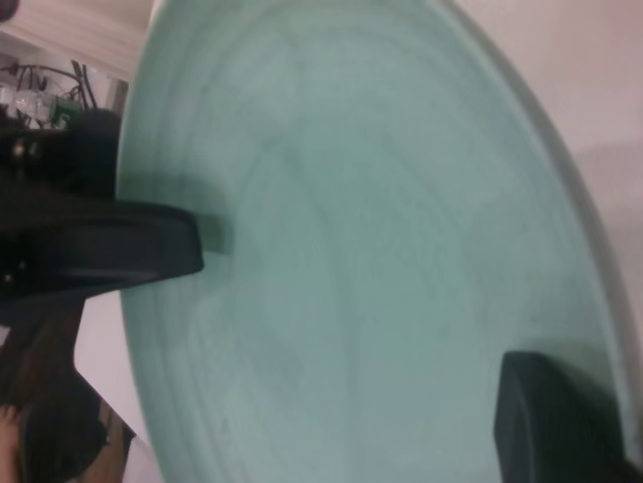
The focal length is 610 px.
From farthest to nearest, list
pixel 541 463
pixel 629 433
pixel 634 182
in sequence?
pixel 634 182, pixel 629 433, pixel 541 463

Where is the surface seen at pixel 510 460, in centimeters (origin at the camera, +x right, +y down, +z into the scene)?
(3.5, 3.9, 11.2)

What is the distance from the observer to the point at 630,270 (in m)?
0.29

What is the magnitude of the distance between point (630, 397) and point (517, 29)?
0.30 metres

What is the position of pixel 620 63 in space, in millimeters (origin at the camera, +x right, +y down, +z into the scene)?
(153, -92, 310)

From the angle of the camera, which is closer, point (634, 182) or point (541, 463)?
point (541, 463)

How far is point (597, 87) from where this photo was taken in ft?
1.04

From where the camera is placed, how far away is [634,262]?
287 millimetres

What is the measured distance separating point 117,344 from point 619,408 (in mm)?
686

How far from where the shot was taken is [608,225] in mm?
300

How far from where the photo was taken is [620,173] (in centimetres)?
30.0

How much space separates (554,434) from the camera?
94 mm

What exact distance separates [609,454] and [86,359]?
0.79 meters

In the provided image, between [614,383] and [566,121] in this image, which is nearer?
[614,383]

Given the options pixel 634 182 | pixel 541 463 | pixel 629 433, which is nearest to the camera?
pixel 541 463

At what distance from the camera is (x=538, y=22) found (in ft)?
1.16

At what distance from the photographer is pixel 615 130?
12.06 inches

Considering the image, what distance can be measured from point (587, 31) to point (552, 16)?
0.087 ft

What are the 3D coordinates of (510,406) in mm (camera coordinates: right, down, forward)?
(36, 30, 115)

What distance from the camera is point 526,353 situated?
12.4 centimetres

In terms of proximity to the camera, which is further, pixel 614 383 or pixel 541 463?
pixel 614 383

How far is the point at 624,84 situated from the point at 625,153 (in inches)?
1.43

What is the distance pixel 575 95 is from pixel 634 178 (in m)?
0.06
